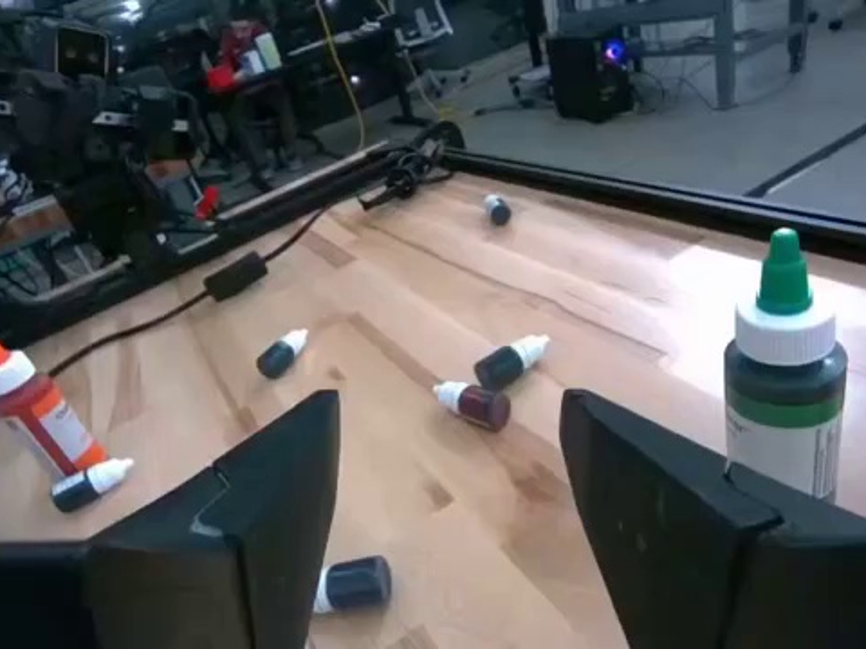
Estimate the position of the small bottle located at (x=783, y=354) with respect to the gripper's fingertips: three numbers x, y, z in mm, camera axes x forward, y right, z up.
(74, 108, 9)
